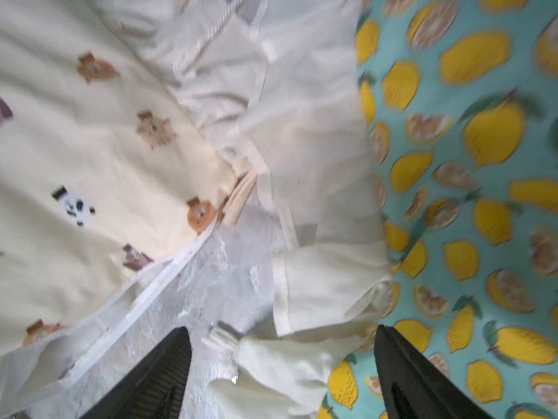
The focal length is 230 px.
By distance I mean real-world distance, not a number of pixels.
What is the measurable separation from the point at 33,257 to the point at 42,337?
64mm

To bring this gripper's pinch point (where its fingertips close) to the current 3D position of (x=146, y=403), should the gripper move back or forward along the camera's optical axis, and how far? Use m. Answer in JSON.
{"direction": "back", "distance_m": 0.023}

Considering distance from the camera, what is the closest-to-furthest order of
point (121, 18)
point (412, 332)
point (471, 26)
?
point (471, 26) → point (412, 332) → point (121, 18)

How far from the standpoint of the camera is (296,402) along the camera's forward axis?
0.165 meters

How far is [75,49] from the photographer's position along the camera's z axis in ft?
0.654

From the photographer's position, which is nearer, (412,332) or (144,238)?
(412,332)

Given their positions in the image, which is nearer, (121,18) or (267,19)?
(267,19)

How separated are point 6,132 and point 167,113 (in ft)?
0.394

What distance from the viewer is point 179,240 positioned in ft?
0.700

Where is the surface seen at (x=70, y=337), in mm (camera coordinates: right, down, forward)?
(-224, 128, 246)

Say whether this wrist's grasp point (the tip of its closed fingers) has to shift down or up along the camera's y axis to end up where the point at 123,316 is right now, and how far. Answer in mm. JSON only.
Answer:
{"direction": "down", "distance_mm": 53}

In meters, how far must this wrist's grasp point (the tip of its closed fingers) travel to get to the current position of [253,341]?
0.098

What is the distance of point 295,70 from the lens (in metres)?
0.181

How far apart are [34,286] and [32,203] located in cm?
6.4

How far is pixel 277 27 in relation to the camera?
18.8cm

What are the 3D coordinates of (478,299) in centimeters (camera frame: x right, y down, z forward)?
(8.8, 3.7, 10.6)

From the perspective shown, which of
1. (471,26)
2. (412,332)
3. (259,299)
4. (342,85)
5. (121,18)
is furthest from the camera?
(121,18)

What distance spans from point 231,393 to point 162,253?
0.126 m

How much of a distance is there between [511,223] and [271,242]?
14.6 centimetres

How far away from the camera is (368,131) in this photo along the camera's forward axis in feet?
0.546

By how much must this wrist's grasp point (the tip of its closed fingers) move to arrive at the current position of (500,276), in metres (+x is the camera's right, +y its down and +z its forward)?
(0.095, -0.024, 0.006)

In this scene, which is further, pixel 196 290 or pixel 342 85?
pixel 196 290

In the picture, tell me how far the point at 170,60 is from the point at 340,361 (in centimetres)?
28.7

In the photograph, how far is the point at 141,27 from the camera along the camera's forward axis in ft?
0.791

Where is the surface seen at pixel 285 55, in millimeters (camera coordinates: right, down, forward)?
(5, -116, 189)

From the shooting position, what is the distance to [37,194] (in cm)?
19.1

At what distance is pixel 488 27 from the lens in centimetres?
10.3
